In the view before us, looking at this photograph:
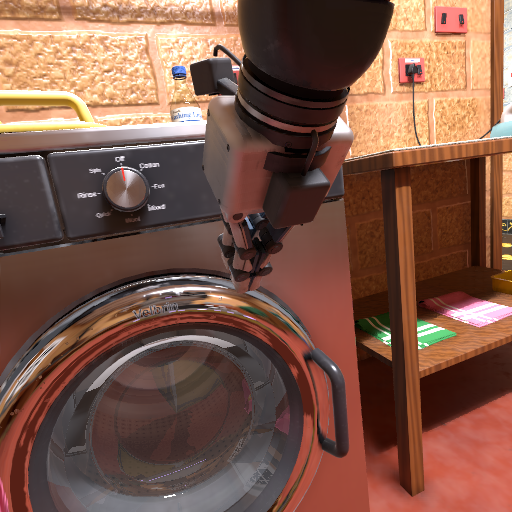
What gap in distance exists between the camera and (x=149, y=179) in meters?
0.404

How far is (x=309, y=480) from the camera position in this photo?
500 millimetres

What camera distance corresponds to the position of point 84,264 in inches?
15.56

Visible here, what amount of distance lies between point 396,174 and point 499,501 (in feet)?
2.521

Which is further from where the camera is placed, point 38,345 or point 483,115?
point 483,115

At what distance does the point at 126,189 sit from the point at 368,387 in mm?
1150

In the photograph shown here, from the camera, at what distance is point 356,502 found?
1.981ft

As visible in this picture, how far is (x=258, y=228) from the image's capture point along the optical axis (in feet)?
0.986

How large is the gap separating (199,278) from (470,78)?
1.580 meters

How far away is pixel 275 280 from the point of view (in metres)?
0.486

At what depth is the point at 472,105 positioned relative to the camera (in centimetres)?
142.6

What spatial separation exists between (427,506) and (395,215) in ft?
2.195

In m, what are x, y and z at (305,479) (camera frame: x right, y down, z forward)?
(0.073, 0.330, 0.495)

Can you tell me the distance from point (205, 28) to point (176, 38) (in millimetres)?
97

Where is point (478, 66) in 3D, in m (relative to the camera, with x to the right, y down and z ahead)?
(0.936, -0.797, 1.408)

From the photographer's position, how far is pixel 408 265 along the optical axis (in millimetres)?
689

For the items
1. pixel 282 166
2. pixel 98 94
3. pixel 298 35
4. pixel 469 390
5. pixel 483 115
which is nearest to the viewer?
pixel 298 35

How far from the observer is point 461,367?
1260 millimetres

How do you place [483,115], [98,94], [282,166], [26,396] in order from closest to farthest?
[282,166]
[26,396]
[98,94]
[483,115]

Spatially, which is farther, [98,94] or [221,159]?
[98,94]

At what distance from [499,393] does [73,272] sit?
1303 mm

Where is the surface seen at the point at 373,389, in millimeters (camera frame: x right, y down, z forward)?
(422, 480, 1203)

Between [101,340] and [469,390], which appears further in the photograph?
[469,390]
